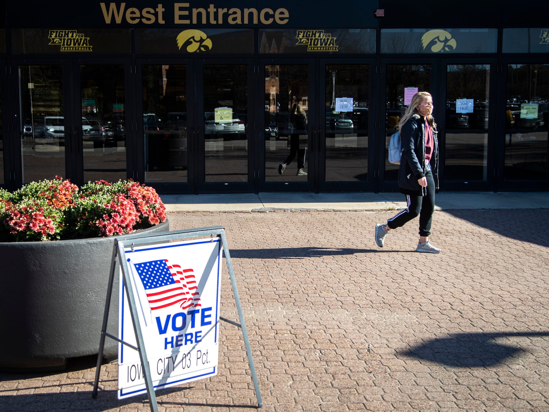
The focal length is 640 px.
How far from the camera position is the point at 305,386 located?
427cm

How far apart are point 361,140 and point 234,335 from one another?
813 centimetres

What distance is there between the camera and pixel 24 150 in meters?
12.2

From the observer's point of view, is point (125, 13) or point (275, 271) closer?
point (275, 271)

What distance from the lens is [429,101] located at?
7728 millimetres

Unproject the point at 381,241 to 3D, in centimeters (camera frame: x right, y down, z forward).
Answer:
(138, 45, 832)

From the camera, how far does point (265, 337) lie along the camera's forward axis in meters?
5.16

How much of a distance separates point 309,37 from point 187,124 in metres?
2.87

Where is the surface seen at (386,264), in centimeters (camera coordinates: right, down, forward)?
(132, 69, 759)

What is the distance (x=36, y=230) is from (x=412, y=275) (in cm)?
430

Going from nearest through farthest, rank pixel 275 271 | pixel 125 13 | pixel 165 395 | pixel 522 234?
1. pixel 165 395
2. pixel 275 271
3. pixel 522 234
4. pixel 125 13

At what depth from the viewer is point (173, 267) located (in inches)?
153

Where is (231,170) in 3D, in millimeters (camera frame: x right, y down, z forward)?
(-859, -691, 12605)

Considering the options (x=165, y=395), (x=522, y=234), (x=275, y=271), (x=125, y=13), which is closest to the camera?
(x=165, y=395)

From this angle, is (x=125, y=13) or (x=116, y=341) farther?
(x=125, y=13)

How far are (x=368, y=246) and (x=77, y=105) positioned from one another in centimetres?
659

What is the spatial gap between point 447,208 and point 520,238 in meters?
2.27

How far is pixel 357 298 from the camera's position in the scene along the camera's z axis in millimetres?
6242

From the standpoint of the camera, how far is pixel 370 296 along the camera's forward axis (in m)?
6.29

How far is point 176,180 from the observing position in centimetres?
1254

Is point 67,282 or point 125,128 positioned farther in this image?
point 125,128

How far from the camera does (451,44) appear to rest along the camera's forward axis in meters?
12.5

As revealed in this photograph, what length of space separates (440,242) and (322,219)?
7.58 feet
